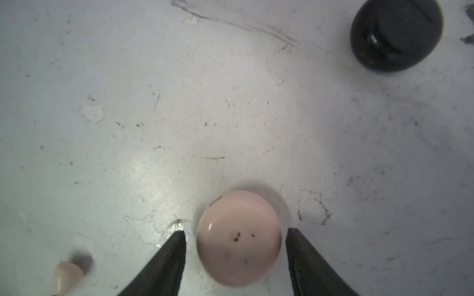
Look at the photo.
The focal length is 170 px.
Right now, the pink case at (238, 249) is 6 millimetres from the gripper tips.
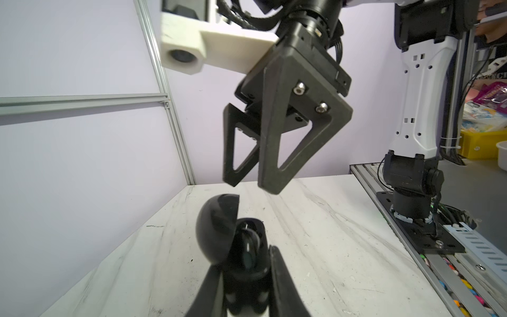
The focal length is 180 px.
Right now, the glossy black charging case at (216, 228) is 27 millimetres from the gripper tips.
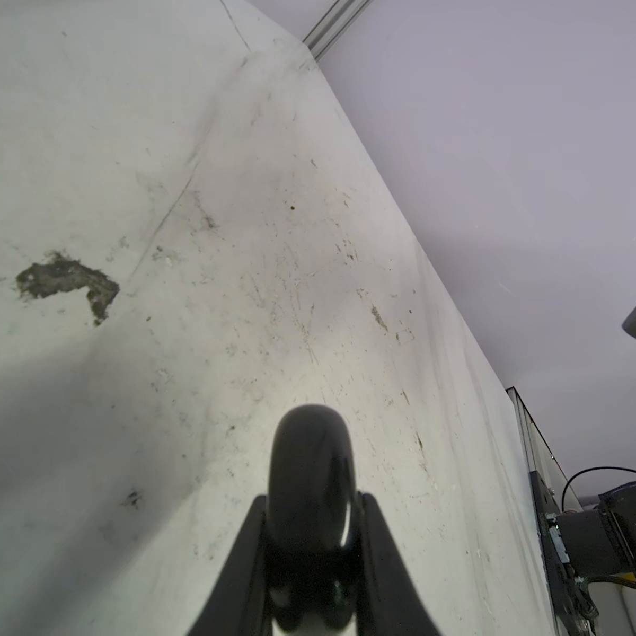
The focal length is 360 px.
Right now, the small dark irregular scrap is 112 millimetres from the gripper tips.
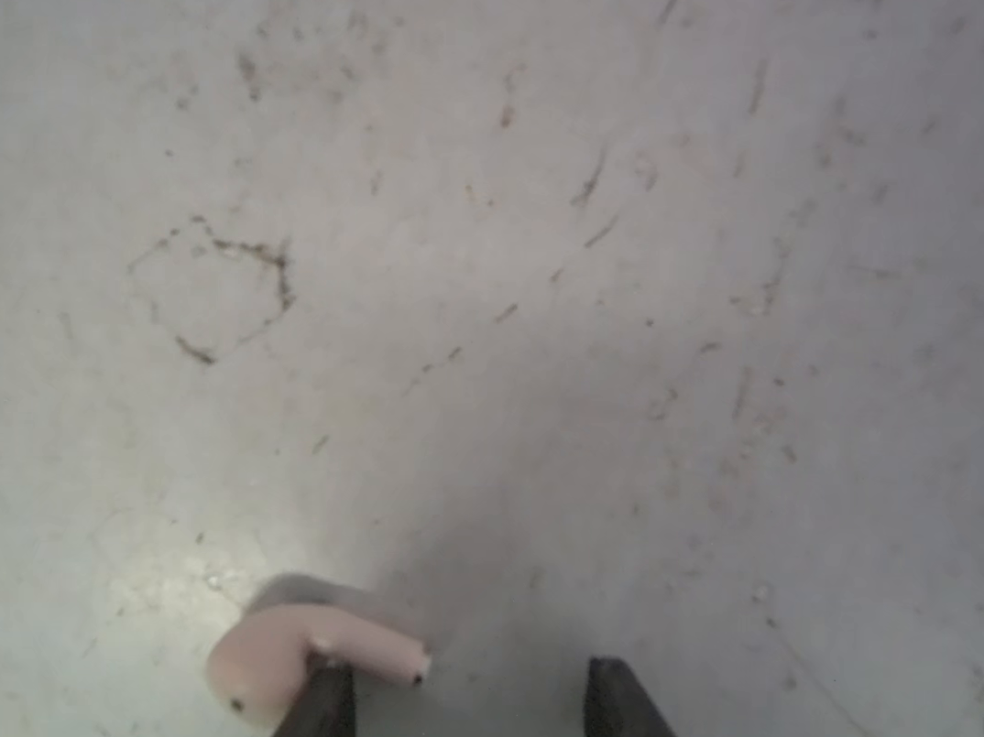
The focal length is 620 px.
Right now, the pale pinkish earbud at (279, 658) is 30 millimetres from the gripper tips.
